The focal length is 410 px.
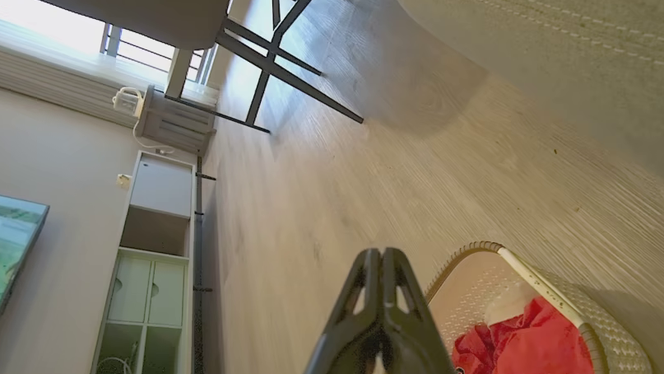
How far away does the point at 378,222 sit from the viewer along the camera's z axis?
0.922 metres

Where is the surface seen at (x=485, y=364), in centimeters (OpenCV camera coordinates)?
(19.4, 22.5, 49.0)

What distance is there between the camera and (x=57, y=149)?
3.172 m

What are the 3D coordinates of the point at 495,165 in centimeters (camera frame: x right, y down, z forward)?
(26.8, -3.6, 63.5)

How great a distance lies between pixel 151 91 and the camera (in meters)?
3.181

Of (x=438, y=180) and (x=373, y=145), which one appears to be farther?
(x=373, y=145)

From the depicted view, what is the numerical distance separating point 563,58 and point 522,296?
352mm

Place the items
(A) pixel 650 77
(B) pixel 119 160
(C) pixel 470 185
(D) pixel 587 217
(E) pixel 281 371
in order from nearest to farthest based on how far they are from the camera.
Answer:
(A) pixel 650 77, (D) pixel 587 217, (C) pixel 470 185, (E) pixel 281 371, (B) pixel 119 160

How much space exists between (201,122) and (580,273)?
3244 mm

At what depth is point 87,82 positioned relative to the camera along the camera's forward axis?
3.441 meters

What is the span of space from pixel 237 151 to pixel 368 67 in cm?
155.3

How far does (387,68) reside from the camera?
3.495ft

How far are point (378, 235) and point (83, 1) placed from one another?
75.1 cm

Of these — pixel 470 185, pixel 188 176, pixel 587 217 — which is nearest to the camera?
pixel 587 217

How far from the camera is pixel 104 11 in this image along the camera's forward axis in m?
0.848

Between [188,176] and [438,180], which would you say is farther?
[188,176]

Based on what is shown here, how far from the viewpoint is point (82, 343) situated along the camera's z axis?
2.053 metres

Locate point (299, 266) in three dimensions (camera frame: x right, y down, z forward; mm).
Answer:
(-97, 248, 1280)

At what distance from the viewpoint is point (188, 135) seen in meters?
3.391

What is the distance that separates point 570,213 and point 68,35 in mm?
4046

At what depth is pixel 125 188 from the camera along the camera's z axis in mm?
3058

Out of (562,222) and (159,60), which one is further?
(159,60)

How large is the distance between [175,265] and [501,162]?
1884mm
